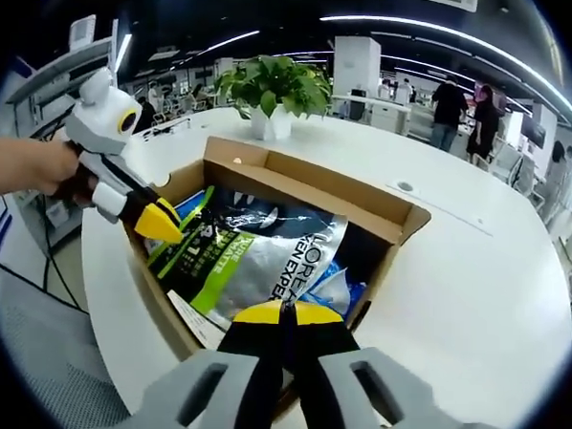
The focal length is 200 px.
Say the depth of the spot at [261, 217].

roughly 0.174 m

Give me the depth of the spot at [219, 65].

roughly 4.949 m

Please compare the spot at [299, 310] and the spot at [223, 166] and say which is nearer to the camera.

the spot at [299, 310]

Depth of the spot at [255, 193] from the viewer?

roughly 0.239 m

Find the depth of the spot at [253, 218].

roughly 0.175 m

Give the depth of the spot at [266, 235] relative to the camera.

roughly 0.157 m

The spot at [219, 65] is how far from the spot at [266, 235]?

roughly 7.143 m

